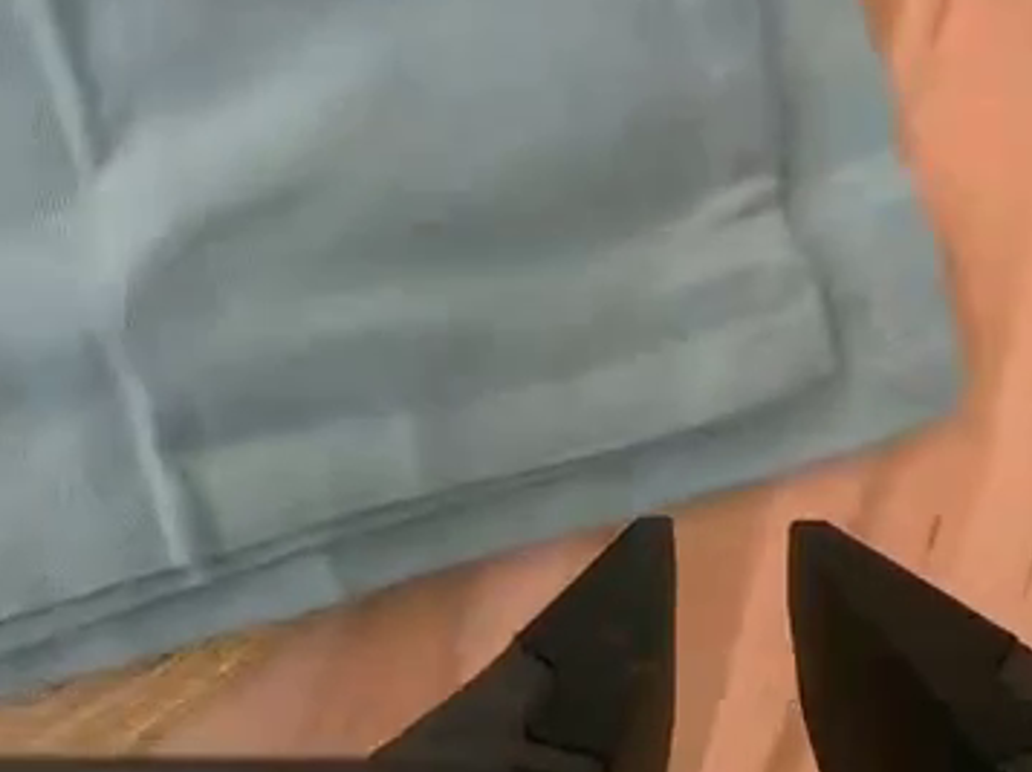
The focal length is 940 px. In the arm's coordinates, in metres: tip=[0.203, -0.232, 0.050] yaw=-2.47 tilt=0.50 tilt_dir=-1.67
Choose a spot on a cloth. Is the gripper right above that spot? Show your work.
Cloth: pixel (322, 241)
Going straight down, the gripper lands at: (592, 509)
Offset right in the picture ≈ -0.043 m
Offset up in the picture ≈ 0.043 m
Picture right, in the arm's axes = (cos(yaw), sin(yaw)) = (cos(-2.47), sin(-2.47)) = (-0.783, -0.622)
Picture up, in the arm's axes = (-sin(yaw), cos(yaw)) = (0.622, -0.783)
Move = offset right × picture right + offset up × picture up = -0.043 × (-0.783, -0.622) + 0.043 × (0.622, -0.783) = (0.060, -0.007) m
Goal = tip + move = (0.203, -0.232) + (0.060, -0.007) = (0.263, -0.239) m
Length of the move = √(0.060² + (-0.007)²) = 0.060 m
Lined up (within 0.02 m)? 0.060 ≥ 0.02, so no
